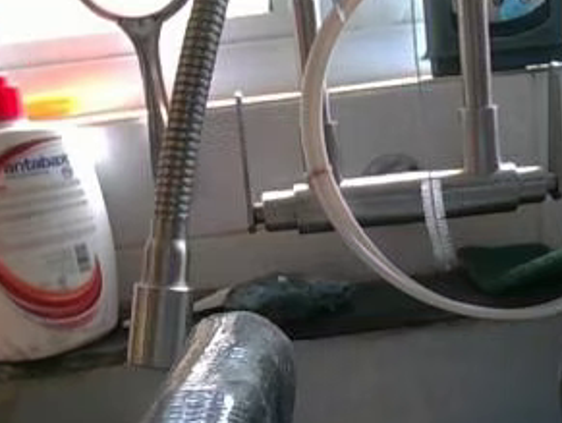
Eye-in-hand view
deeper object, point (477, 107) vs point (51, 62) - point (51, 62)
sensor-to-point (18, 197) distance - 448 mm
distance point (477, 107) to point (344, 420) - 202 mm
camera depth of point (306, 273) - 476 mm
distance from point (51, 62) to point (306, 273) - 237 mm
